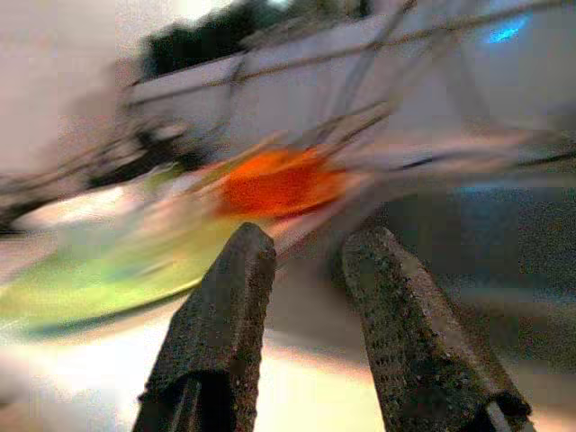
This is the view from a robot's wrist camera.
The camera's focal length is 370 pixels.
The depth at pixel (561, 130) is 44.9cm.
Along the camera's viewing axis, pixel (292, 38) is 56.9cm out.
Pixel (382, 198) is more remote from the camera than pixel (446, 306) by 38.7cm.
In camera coordinates, pixel (437, 51) has a depth of 48.0cm.
Pixel (472, 49) has a depth from the camera of 46.5cm.
The depth at pixel (437, 44) is 47.7cm.
